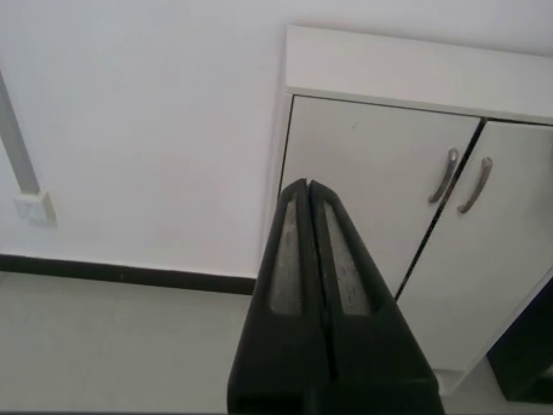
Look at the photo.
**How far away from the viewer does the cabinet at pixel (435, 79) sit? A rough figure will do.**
47 centimetres

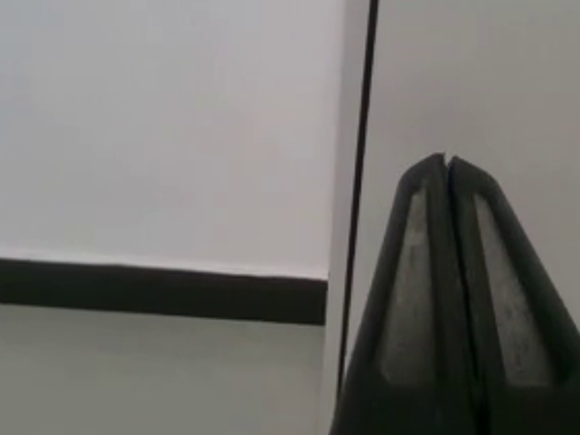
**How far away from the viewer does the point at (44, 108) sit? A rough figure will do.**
53 centimetres

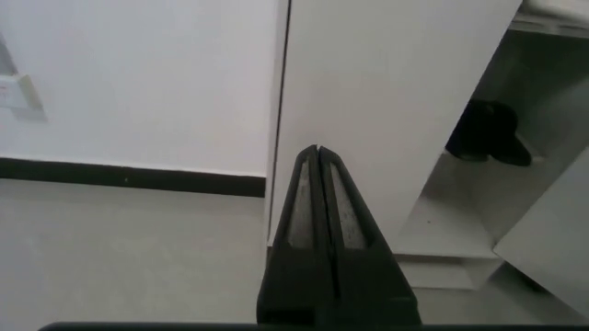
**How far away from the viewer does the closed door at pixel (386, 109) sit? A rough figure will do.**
32 centimetres

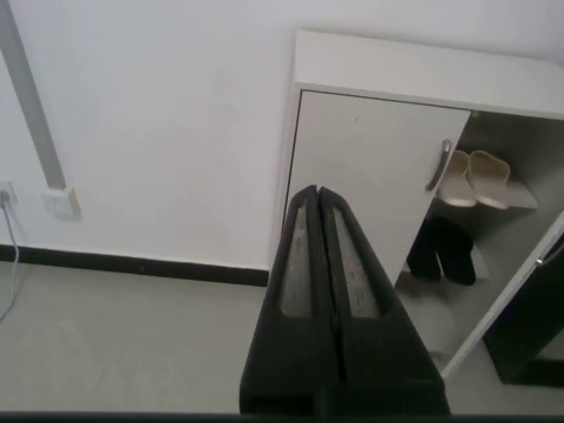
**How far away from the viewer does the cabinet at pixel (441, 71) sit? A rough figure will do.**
52 centimetres

